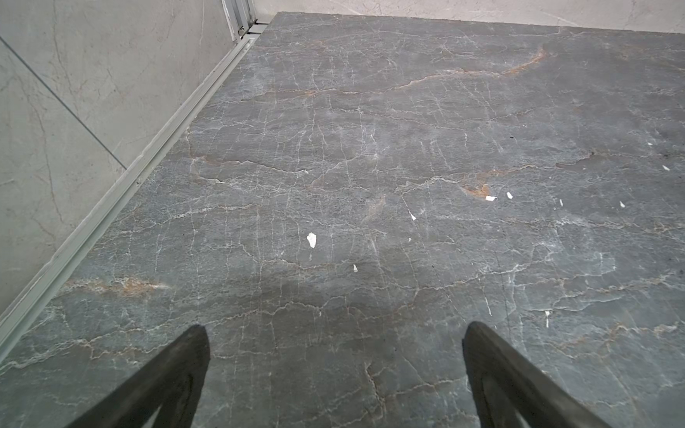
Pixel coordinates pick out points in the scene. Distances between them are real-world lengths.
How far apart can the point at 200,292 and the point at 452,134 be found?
0.219 m

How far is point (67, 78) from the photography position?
21.0 centimetres

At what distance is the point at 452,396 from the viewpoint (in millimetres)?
131

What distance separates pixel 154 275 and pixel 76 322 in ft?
0.144

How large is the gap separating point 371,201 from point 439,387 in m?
0.107

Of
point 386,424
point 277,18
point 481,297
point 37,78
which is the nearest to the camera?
point 386,424

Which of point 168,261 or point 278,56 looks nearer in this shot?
point 168,261

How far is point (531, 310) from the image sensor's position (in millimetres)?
149

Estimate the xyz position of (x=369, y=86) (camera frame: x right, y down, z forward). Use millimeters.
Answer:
(27, -123, 261)

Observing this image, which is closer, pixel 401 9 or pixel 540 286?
pixel 540 286

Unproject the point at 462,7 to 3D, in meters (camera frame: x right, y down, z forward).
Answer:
(0.163, -0.262, 0.339)

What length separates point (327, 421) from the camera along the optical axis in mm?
127

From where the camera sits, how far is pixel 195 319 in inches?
5.98

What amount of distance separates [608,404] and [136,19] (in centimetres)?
45.0

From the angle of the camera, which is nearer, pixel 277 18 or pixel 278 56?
pixel 278 56

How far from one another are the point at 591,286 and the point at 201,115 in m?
0.322

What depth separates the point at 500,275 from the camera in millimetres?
160

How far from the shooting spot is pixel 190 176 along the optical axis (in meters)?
0.207

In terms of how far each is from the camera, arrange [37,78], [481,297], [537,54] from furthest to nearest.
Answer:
[537,54]
[37,78]
[481,297]

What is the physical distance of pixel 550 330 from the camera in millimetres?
144

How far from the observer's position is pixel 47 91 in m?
0.200

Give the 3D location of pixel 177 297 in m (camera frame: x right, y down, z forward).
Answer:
(-0.099, 0.046, 0.158)

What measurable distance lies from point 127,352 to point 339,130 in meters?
0.200
